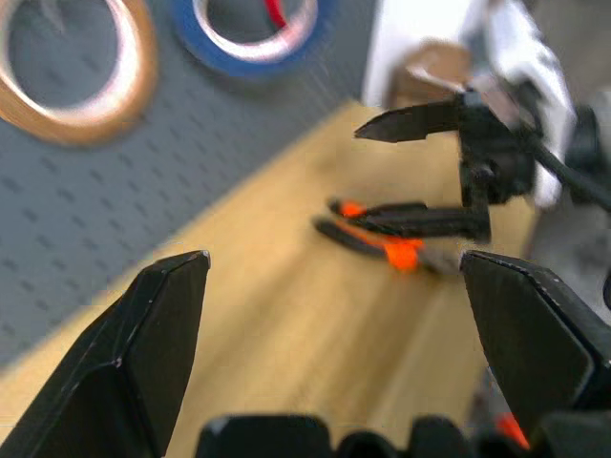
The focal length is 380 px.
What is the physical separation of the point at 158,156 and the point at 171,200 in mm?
44

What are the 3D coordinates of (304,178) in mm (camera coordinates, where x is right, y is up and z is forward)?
(-2, 56, 412)

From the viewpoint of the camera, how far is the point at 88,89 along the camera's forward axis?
23.6 centimetres

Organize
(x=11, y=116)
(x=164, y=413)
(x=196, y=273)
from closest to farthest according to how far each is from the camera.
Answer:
(x=164, y=413) → (x=196, y=273) → (x=11, y=116)

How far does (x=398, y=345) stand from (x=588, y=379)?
0.787 feet

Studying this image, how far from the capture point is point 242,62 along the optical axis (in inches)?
11.79

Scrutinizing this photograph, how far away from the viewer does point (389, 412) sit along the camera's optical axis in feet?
0.84

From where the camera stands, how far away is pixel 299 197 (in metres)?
0.39

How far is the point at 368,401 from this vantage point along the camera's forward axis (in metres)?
0.26

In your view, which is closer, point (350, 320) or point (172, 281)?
point (172, 281)

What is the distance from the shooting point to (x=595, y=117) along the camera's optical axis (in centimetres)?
18.9

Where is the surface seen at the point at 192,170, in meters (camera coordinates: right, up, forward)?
(-0.101, 0.054, 0.336)

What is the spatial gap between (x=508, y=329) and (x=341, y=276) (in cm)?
24.9

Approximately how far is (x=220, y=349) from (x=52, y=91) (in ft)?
0.66

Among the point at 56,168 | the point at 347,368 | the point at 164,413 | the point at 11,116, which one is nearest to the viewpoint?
the point at 164,413

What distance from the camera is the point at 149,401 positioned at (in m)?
0.07

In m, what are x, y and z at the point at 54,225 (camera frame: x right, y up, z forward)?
(-0.170, 0.003, 0.252)

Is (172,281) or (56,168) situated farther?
(56,168)

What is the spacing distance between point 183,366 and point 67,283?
242 millimetres

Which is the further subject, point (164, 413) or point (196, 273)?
point (196, 273)

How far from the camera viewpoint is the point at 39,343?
27.1 cm

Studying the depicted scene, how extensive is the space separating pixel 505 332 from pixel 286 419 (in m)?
0.06

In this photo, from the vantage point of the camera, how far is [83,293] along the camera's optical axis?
11.34 inches
